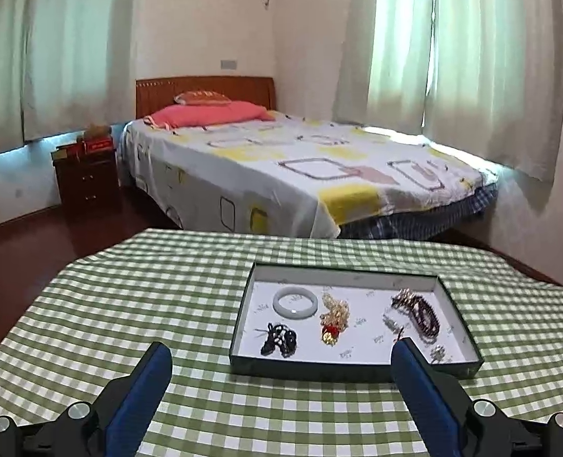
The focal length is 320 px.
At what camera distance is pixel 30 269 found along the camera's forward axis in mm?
1344

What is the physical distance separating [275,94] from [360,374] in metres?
3.053

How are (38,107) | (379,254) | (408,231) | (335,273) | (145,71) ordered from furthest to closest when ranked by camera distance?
(145,71) > (38,107) > (408,231) > (379,254) > (335,273)

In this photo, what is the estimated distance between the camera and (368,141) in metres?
1.725

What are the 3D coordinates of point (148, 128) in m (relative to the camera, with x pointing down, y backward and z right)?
(-0.716, -1.982, -0.915)

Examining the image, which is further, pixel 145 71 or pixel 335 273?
pixel 145 71

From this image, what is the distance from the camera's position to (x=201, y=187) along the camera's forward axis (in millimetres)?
1197

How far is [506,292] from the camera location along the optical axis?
1.725 feet

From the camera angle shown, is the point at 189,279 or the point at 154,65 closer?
the point at 189,279

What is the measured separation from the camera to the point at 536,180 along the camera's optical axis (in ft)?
4.471

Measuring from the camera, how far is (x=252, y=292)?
1.642 ft

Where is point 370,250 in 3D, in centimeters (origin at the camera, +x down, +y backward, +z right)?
(4.6, -68.1, 19.8)

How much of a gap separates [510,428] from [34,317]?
0.596 meters

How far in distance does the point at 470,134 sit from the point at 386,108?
2.038 feet

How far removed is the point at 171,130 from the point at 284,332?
71.42 inches

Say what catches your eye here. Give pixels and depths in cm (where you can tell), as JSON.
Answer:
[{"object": "dark red bead string", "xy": [419, 311]}, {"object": "pale jade bangle", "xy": [296, 302]}, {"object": "bed", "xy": [304, 170], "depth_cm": 96.1}, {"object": "shallow dark-rimmed tray", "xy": [345, 370], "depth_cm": 33.1}]

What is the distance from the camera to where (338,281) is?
523 millimetres

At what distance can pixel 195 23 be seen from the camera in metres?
2.277
